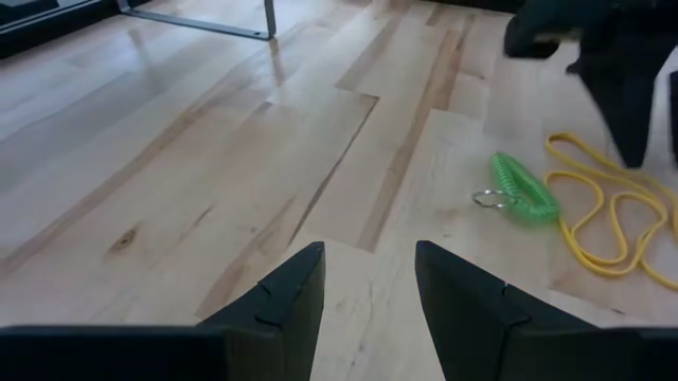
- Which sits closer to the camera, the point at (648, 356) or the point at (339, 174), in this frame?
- the point at (648, 356)
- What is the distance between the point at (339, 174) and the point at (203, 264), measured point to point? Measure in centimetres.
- about 9.7 cm
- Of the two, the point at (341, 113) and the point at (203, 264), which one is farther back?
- the point at (341, 113)
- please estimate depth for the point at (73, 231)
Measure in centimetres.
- about 18.5 cm
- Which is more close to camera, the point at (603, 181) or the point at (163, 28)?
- the point at (603, 181)
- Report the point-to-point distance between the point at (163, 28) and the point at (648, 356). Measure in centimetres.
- about 47.5 cm
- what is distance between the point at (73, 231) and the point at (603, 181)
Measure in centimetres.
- about 31.9 cm
